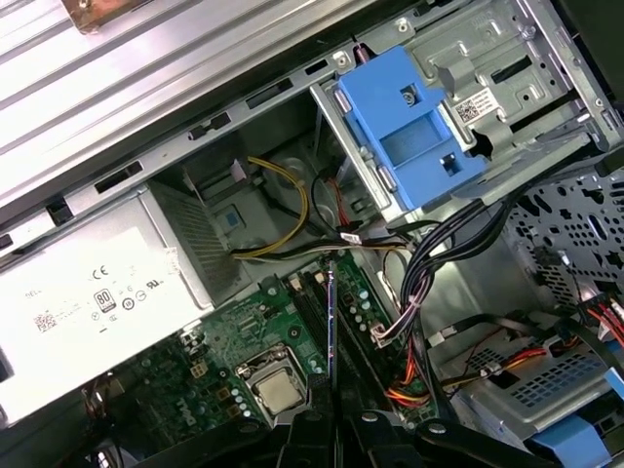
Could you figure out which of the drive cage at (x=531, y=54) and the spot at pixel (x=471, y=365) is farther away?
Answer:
The spot at pixel (x=471, y=365).
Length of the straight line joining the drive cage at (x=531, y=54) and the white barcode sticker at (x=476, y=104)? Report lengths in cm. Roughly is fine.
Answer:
5 centimetres.
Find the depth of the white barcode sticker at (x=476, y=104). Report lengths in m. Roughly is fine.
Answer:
0.21 metres.
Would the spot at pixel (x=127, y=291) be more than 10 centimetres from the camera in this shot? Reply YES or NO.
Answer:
YES.
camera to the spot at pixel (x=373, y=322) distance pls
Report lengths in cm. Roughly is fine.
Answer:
35 centimetres.
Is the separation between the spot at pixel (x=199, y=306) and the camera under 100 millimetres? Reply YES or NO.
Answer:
NO.
